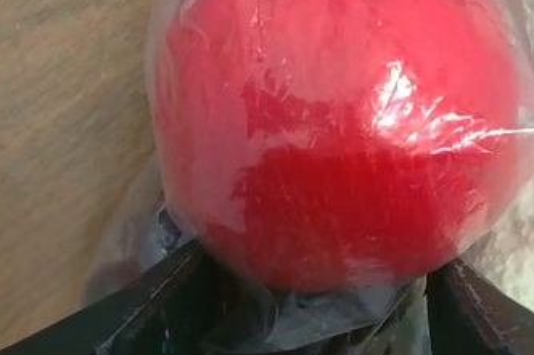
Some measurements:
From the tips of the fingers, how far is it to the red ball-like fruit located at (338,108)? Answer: 5.4 centimeters in a straight line.
